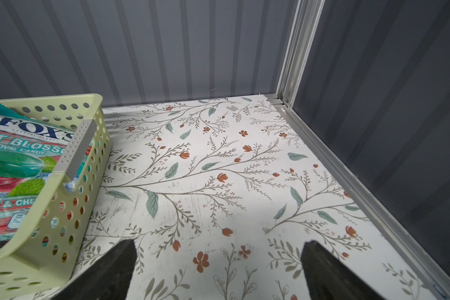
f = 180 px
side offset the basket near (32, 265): 139 millimetres left
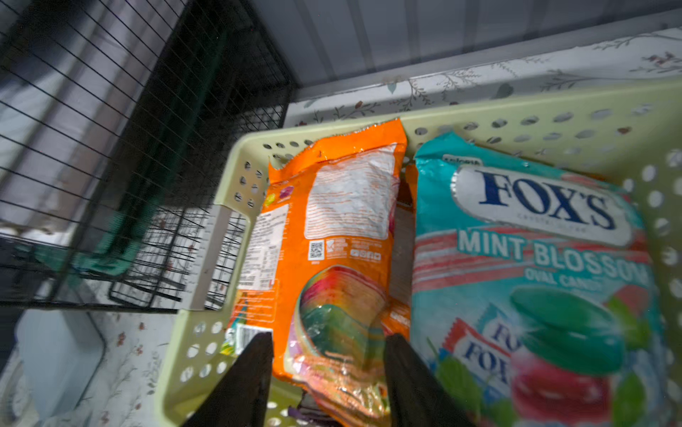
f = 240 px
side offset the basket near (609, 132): 165 millimetres right
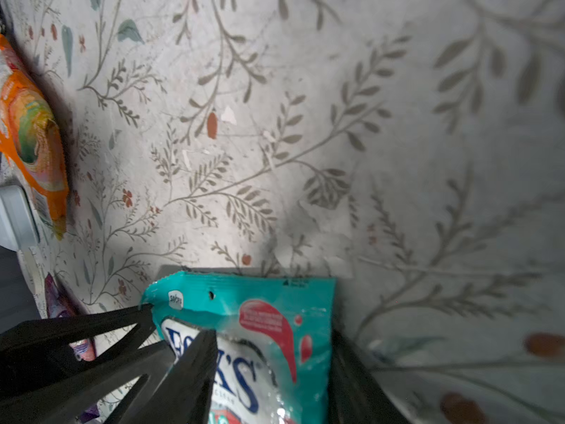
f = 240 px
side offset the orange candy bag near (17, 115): 213 millimetres left
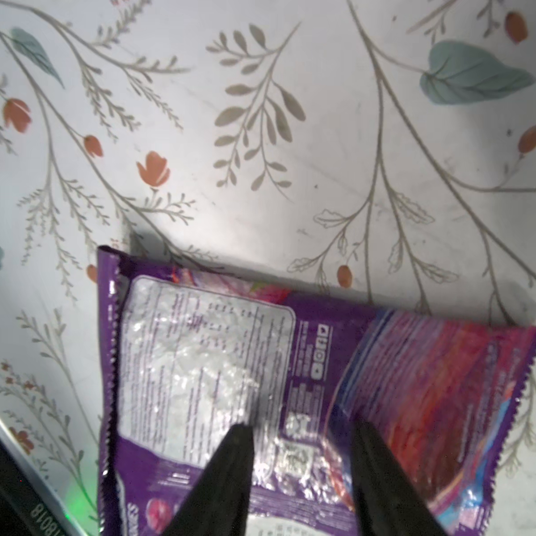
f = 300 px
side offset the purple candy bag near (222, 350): 26 millimetres left
